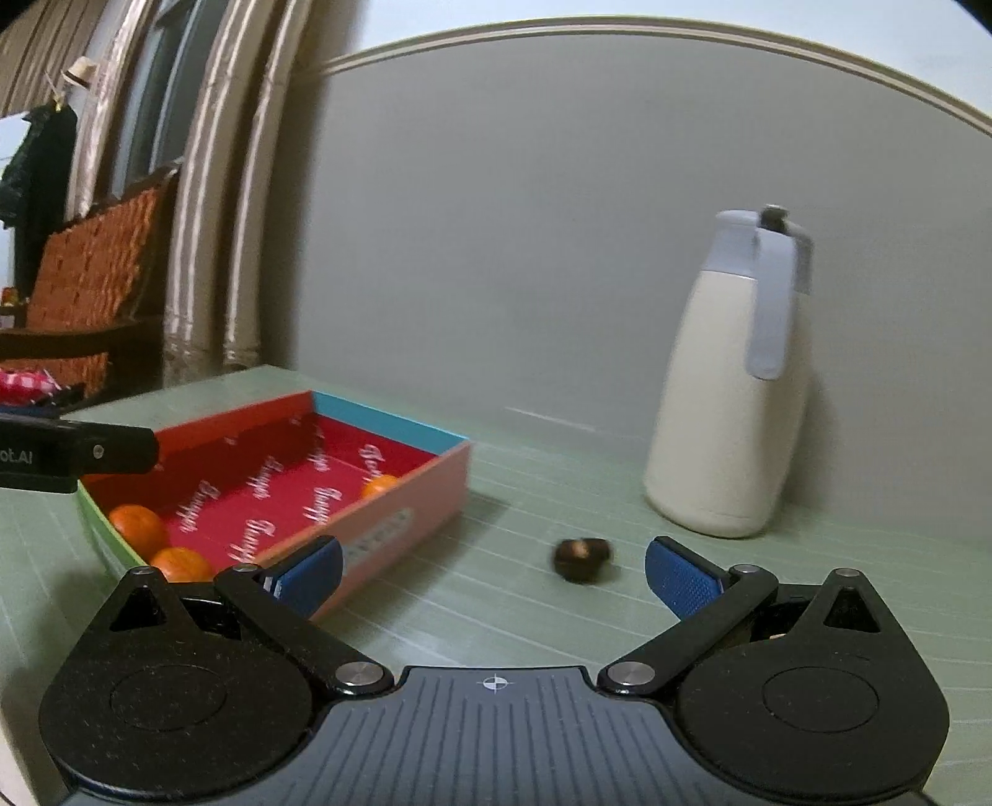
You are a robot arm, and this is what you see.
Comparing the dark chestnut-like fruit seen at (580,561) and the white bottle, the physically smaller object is the dark chestnut-like fruit.
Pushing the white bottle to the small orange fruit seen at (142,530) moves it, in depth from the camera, closer
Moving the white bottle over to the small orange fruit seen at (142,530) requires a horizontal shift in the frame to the left.
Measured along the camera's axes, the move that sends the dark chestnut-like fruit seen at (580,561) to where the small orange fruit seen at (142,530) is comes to 244 mm to the left, 25 mm up and 74 mm back.
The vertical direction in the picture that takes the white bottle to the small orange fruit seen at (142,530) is down.
